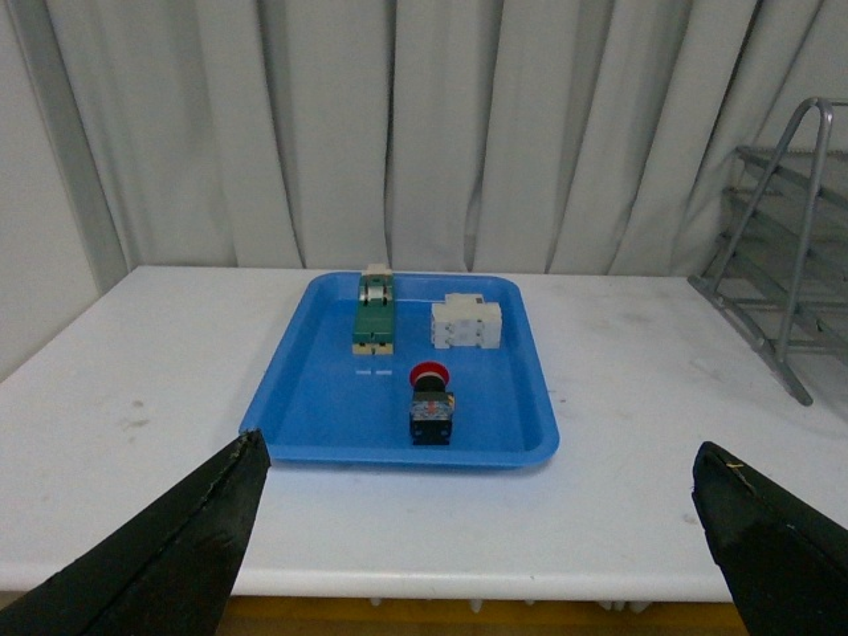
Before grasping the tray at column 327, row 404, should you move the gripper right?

no

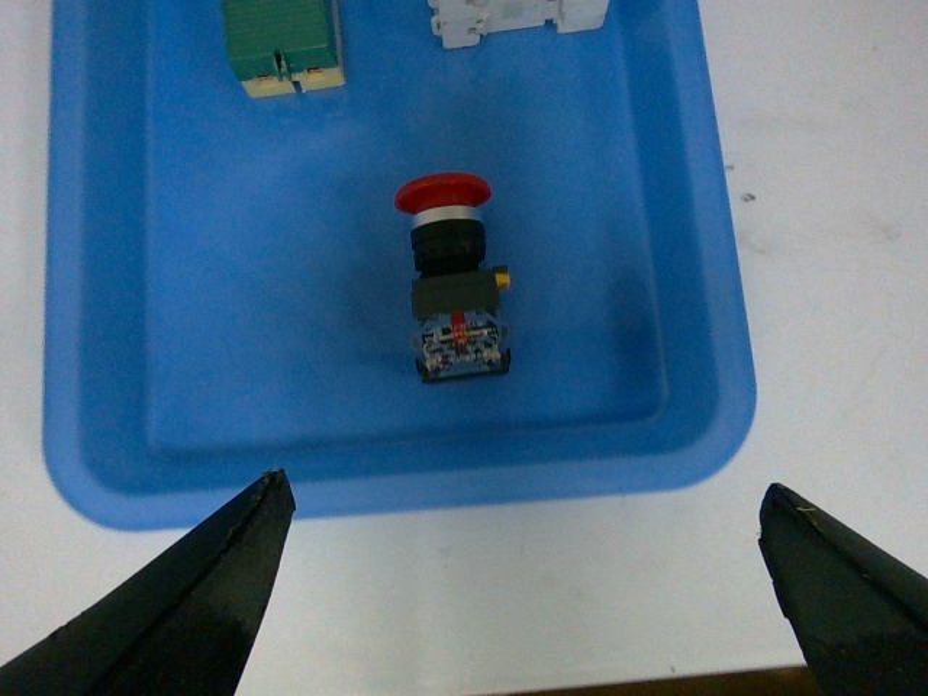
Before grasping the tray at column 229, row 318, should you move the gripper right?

no

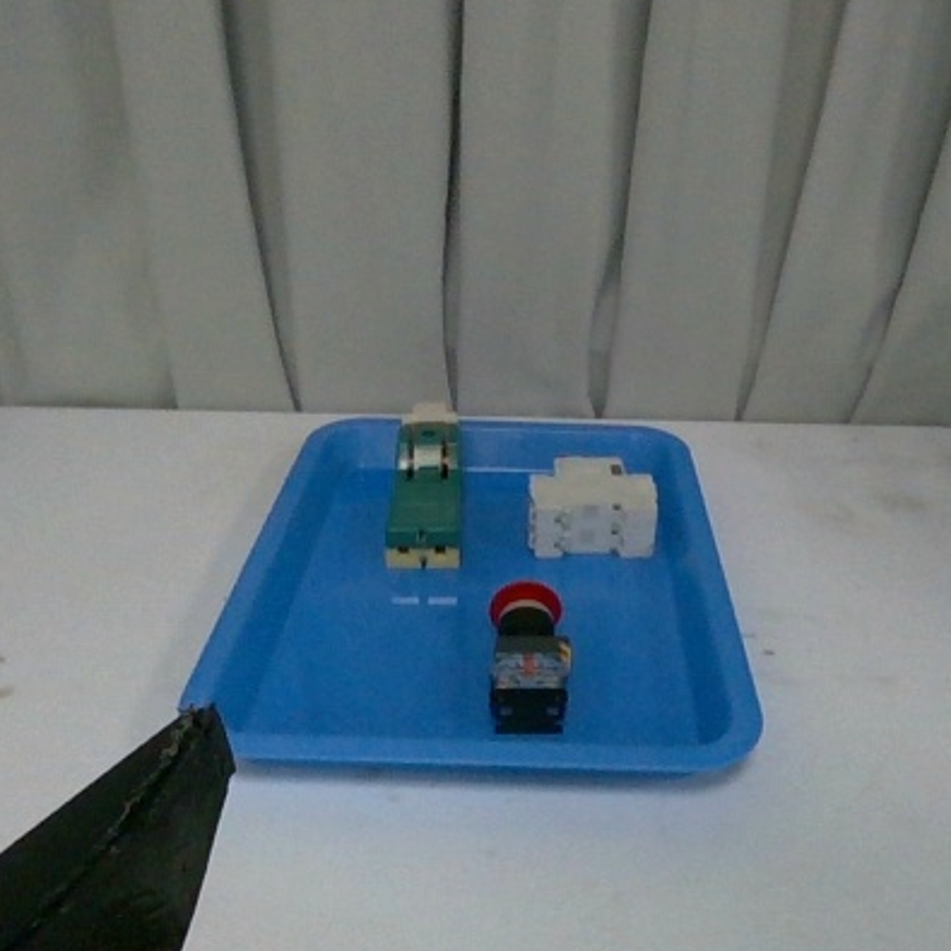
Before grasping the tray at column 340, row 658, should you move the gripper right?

no

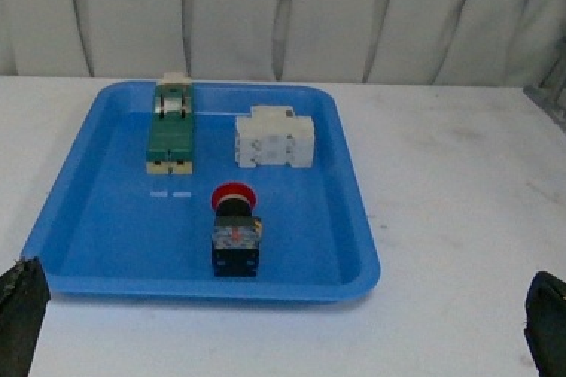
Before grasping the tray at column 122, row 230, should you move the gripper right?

no

